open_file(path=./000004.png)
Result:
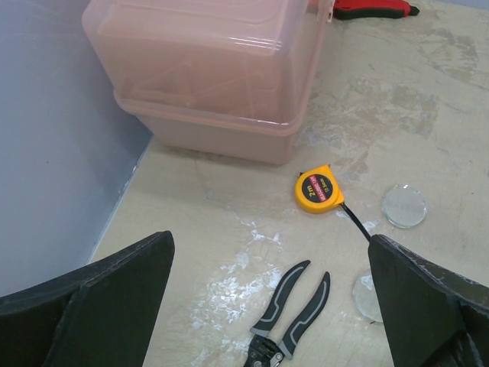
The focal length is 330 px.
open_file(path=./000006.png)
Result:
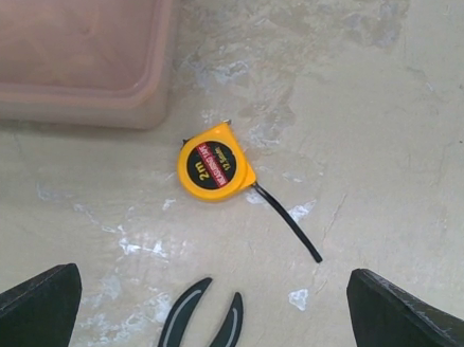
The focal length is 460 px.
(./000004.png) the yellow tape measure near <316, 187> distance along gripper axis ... 20.3 centimeters
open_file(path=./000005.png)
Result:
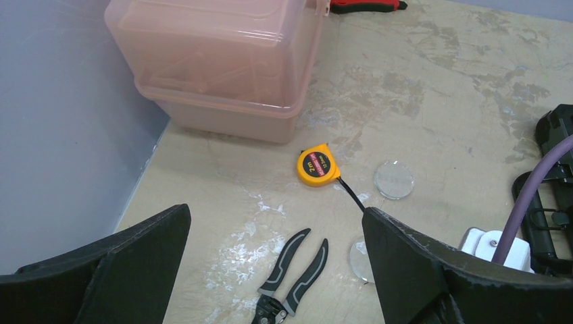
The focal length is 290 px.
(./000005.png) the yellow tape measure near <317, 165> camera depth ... 42.5 centimeters
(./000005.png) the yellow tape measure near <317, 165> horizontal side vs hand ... right
